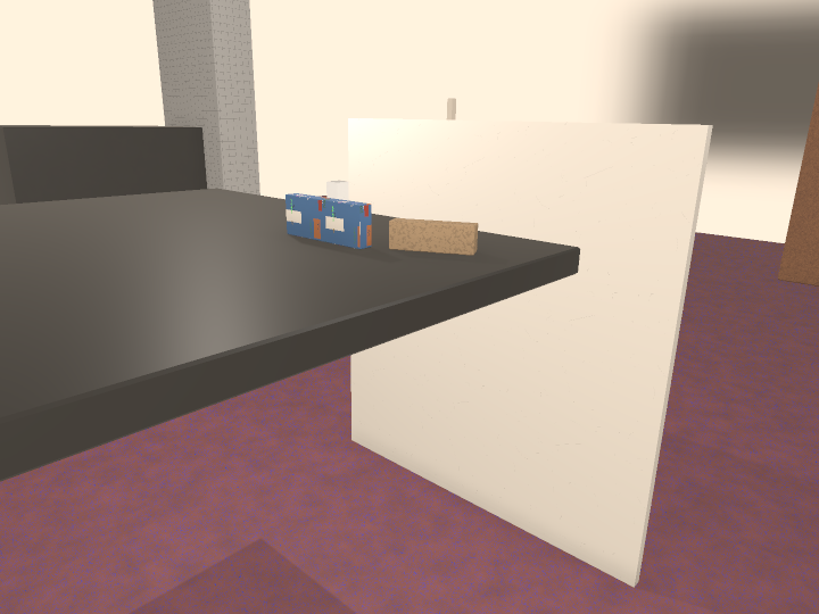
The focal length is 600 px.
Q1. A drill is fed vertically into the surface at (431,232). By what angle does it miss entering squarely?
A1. 90°.

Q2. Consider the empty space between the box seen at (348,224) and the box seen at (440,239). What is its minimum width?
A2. 2.0 centimeters.

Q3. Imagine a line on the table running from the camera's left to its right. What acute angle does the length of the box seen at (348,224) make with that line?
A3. 41°.

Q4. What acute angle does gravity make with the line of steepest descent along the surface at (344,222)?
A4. 0°.

